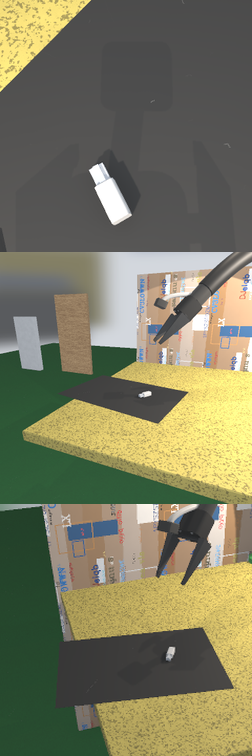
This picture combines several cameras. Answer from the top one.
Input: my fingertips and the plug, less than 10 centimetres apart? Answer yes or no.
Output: No
